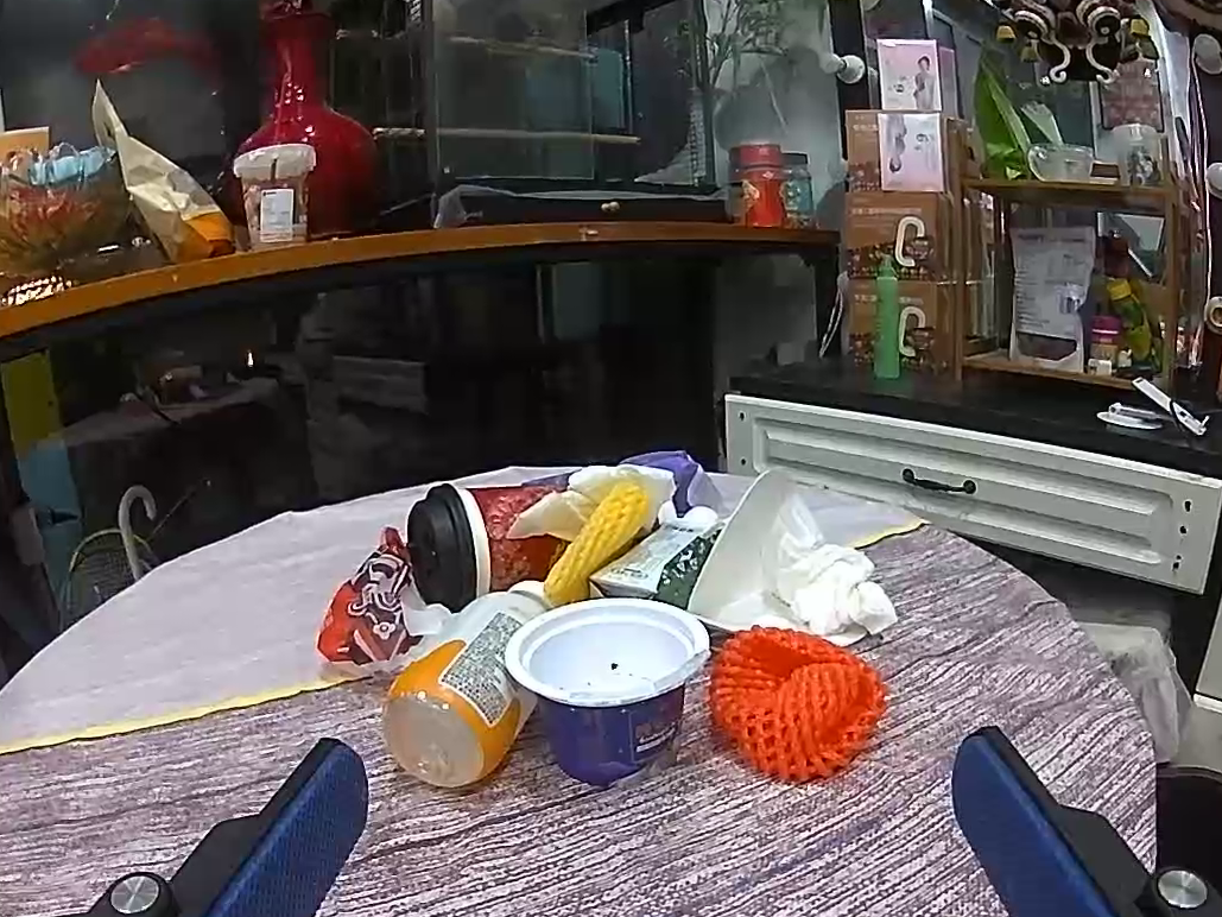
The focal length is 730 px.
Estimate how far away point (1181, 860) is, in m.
0.486
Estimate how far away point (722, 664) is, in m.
0.361
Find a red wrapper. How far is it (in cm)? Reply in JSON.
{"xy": [362, 615], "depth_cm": 39.7}
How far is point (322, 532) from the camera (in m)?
0.656
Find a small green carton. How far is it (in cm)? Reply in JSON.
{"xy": [659, 562], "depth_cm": 44.0}
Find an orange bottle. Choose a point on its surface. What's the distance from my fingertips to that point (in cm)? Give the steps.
Where the fingertips would meet: pixel (658, 723), depth ~ 13.1 cm
Orange bottle: pixel (457, 704), depth ~ 29.8 cm
Forward = object depth - fingertip depth = 29.8 - 13.1 = 16.7 cm
Right of the fingertips ~ -8.6 cm
Down from the fingertips ~ 3.9 cm
Straight-line distance = sqrt(forward**2 + right**2 + down**2) = sqrt(16.7**2 + (-8.6)**2 + 3.9**2) = 19.2 cm
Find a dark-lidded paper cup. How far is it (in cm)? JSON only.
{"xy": [469, 544], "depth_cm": 43.7}
